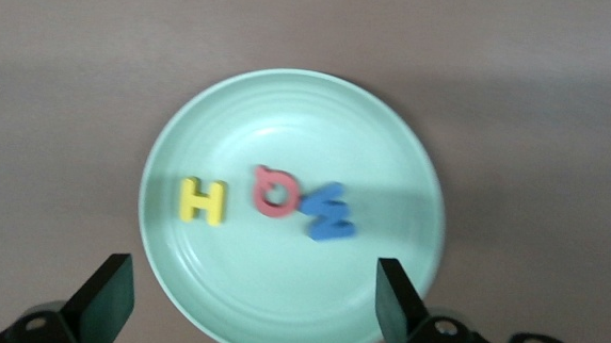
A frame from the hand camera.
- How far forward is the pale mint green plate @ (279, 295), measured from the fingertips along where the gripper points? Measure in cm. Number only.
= 12.8
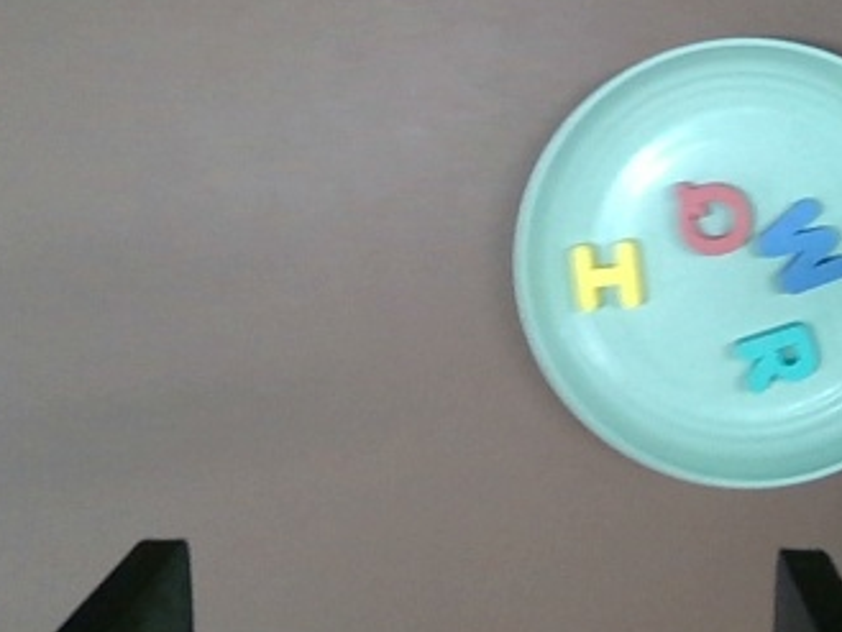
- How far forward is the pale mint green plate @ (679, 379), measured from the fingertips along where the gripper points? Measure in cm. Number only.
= 30.0
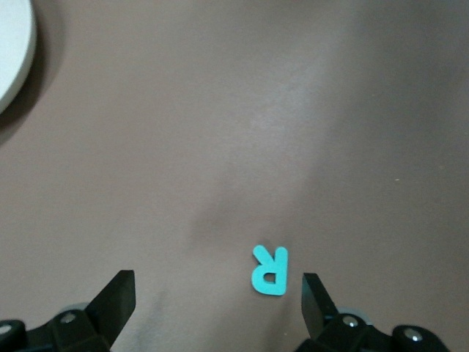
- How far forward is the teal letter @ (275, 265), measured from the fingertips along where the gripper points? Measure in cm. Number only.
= 4.3
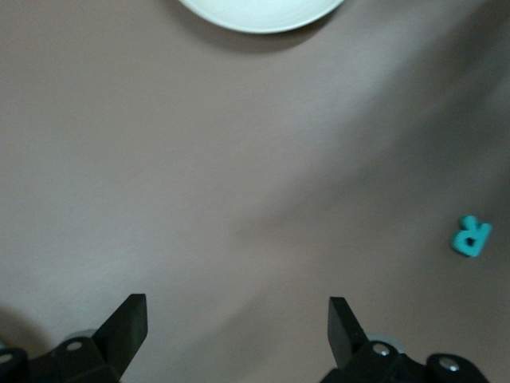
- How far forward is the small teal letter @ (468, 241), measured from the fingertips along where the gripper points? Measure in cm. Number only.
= 12.9
